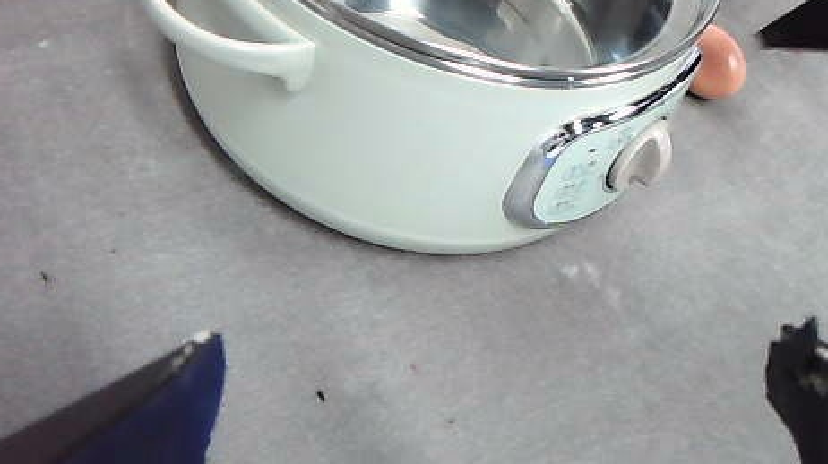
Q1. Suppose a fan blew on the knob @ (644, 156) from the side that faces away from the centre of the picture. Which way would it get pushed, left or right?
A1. Left.

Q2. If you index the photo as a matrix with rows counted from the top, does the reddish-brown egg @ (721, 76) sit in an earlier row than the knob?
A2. Yes.

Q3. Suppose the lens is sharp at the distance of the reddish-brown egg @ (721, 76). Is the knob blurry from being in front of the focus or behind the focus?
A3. In front of the focus.

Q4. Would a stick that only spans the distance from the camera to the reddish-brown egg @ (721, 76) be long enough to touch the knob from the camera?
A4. Yes.

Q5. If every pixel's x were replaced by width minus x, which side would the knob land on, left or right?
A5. Left.

